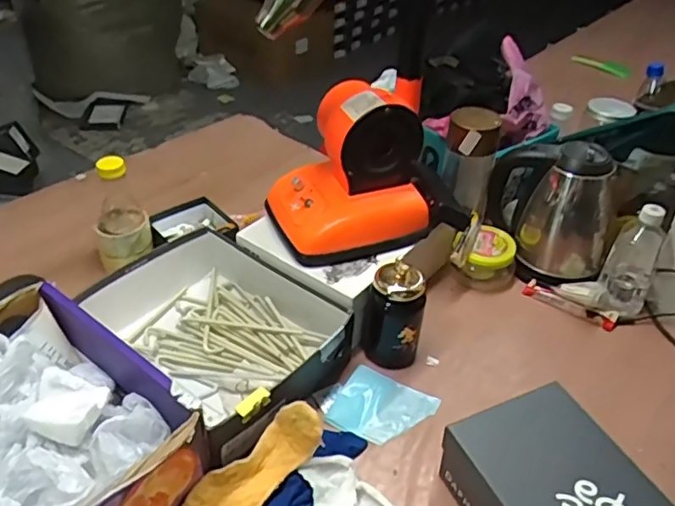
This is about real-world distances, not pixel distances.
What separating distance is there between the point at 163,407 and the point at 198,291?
12.56 inches

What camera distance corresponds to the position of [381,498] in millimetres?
690

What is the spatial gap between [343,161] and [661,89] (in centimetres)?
84.9

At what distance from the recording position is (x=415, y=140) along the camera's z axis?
0.825 m

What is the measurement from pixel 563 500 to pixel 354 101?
52.9cm

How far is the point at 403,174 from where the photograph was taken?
0.873 meters

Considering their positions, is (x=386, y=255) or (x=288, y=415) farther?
(x=386, y=255)

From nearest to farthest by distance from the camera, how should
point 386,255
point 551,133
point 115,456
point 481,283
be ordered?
1. point 115,456
2. point 386,255
3. point 481,283
4. point 551,133

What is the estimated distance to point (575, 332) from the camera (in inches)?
37.07

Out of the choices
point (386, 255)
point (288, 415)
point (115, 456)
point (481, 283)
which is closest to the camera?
point (115, 456)

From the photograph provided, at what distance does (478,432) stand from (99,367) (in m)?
0.452

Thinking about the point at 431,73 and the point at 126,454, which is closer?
the point at 126,454

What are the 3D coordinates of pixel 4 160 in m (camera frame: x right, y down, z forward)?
(-1.216, -0.336, 2.202)

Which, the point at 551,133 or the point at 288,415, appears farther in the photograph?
the point at 551,133

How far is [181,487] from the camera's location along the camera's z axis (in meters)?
0.639

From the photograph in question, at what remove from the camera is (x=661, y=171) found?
1010 mm

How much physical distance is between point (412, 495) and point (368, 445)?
0.087 meters

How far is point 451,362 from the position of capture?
87.3 centimetres

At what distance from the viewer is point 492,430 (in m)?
0.655

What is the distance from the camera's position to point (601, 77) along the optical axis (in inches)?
72.93

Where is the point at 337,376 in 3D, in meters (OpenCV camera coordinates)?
(0.001, 0.167, 0.814)

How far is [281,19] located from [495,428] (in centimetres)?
51.1

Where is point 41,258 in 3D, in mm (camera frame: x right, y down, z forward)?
(-497, 9, 1015)
